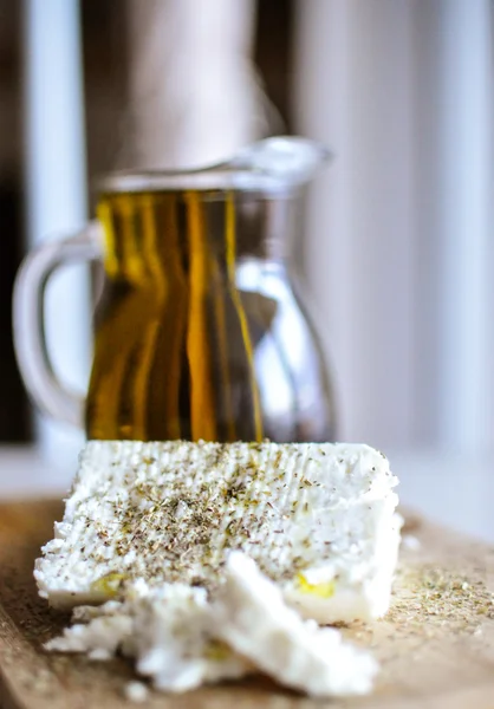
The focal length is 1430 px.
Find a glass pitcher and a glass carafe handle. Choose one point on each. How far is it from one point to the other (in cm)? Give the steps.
Glass pitcher: at (192, 307), depth: about 49.8 cm
Glass carafe handle: at (34, 322), depth: about 54.4 cm
Gap across the image: about 6.2 cm
Depth gap = 54.4 - 49.8 = 4.6 cm
Distance = sqrt(gap across the image^2 + depth gap^2) = sqrt(6.2^2 + 4.6^2) = 7.7 cm
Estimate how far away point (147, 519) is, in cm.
42.7
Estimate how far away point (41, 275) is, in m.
0.539
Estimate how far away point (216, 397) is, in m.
0.489
